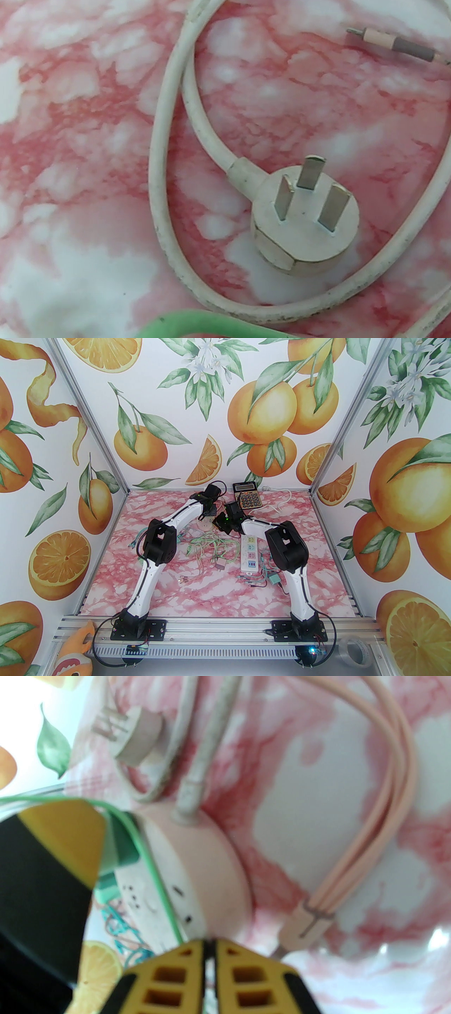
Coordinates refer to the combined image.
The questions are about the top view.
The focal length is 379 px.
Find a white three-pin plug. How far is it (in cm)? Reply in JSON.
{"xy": [307, 220], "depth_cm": 12.1}
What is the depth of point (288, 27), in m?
0.155
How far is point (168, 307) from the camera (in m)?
0.144
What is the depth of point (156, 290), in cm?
14.5
